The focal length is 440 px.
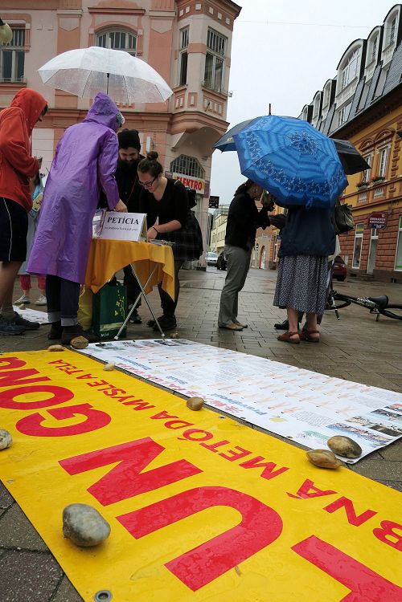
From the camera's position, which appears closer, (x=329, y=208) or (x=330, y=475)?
(x=330, y=475)

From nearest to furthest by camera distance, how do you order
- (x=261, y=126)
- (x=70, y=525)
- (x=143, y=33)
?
(x=70, y=525), (x=261, y=126), (x=143, y=33)

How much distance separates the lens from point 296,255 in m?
4.48

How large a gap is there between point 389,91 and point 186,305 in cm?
2242

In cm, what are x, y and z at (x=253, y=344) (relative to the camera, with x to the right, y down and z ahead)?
(52, 43, 437)

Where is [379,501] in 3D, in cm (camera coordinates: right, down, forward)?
(60, 68, 149)

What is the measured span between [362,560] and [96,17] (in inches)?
783

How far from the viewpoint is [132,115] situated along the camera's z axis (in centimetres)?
1720

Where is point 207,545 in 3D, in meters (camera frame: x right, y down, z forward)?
(0.02, 0.65, 1.17)

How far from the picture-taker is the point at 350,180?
98.5 ft

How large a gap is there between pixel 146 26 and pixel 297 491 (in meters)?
19.4

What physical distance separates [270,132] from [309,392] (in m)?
2.54

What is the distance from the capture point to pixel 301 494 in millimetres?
1481

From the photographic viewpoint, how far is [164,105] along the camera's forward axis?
1723 centimetres

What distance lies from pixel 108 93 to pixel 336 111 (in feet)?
106

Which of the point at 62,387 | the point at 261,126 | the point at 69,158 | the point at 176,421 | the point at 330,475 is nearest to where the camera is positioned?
the point at 330,475

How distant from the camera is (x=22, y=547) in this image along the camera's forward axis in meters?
1.16

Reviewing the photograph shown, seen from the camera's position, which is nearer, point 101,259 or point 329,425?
point 329,425

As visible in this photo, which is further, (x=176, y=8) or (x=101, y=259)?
(x=176, y=8)

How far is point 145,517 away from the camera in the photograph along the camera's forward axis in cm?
128

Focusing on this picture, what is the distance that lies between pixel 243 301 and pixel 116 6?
47.0ft

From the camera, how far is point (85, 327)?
410 centimetres

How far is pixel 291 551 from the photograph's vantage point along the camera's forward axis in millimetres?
1180
